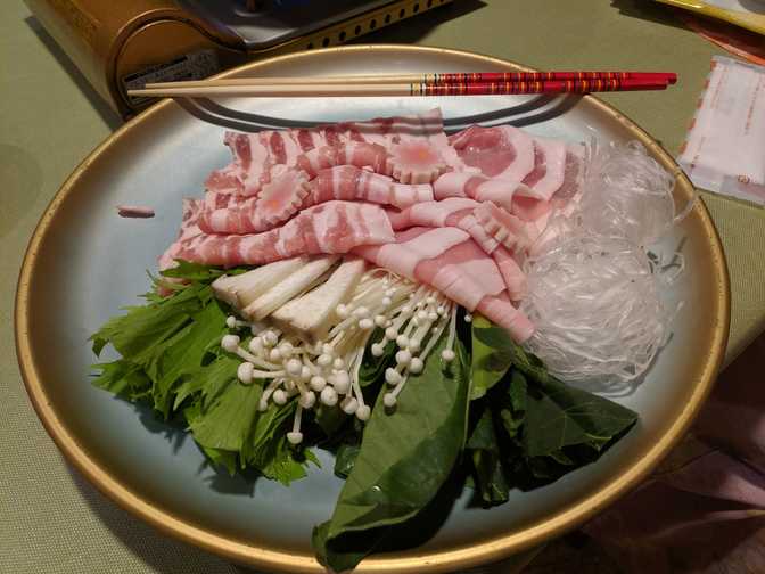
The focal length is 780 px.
- Find the distance between the green leafy vegetable at (198, 378) and the camera. (Unit: cm) Return JSON.
- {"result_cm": 25.7}
- length the pair of chopsticks please
(Unit: cm) Return JSON.
- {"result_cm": 23.1}
